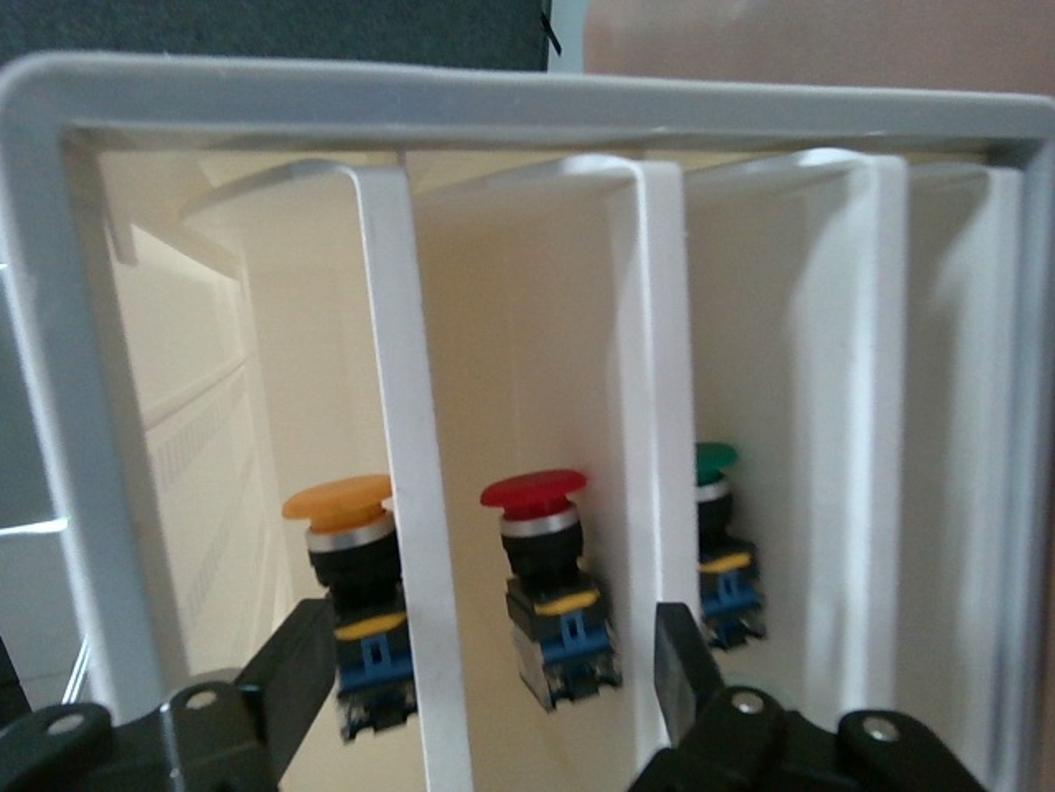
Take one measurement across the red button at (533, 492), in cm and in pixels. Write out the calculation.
True span ≈ 1.5 cm
Opposite edges: (530, 474), (537, 514)
Apparent span = √((537 - 530)² + (514 - 474)²) = 41 px
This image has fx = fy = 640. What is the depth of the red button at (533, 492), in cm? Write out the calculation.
Depth = focal length · true span / apparent span = 640 · 1.5 / 41 = 23.4 cm
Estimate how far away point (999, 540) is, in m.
0.225
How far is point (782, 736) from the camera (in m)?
0.103
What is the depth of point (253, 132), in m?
0.126
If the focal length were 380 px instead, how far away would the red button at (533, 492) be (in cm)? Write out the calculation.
Depth = focal length · true span / apparent span = 380 · 1.5 / 41 = 13.9 cm
